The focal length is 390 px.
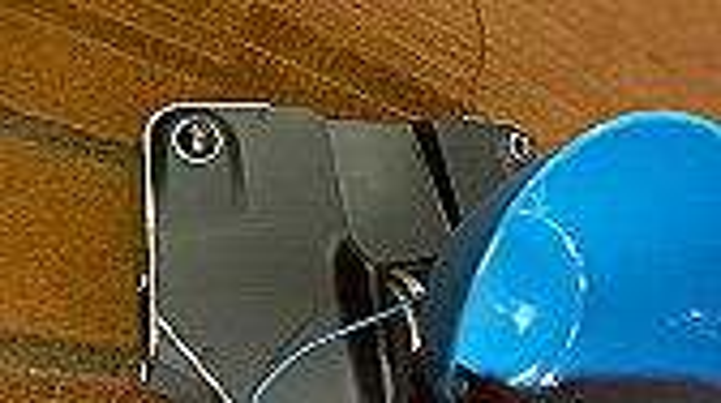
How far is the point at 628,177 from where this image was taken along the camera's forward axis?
0.164 metres

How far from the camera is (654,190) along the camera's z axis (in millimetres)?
166

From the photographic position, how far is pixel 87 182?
66.2 cm

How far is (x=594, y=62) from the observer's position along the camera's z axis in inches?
53.66

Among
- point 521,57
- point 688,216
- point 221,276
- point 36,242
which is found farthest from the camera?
point 521,57

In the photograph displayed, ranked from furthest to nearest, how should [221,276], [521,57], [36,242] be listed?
[521,57] → [36,242] → [221,276]

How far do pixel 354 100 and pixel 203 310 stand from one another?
654mm

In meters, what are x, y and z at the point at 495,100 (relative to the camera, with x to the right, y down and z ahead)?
(0.395, -0.295, 1.138)

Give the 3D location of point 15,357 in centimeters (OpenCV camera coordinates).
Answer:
(-51.4, 23.3, 57.7)

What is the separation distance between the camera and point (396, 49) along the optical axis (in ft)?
3.356

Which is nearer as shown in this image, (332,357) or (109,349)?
(332,357)

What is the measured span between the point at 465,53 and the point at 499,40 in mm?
153

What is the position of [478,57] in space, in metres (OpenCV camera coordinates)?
(0.344, -0.420, 1.135)

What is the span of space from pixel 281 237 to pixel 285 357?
0.444 ft

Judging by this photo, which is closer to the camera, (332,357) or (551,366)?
(551,366)

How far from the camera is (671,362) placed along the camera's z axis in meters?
0.170

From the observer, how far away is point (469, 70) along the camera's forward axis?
1.116m

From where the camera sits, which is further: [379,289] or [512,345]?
[379,289]

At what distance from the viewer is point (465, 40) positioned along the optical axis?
1125 mm

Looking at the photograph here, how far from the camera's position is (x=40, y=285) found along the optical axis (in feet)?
1.992

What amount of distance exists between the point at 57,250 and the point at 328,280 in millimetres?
472

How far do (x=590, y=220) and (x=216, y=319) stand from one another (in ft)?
1.202

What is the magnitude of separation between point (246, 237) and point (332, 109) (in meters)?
0.527
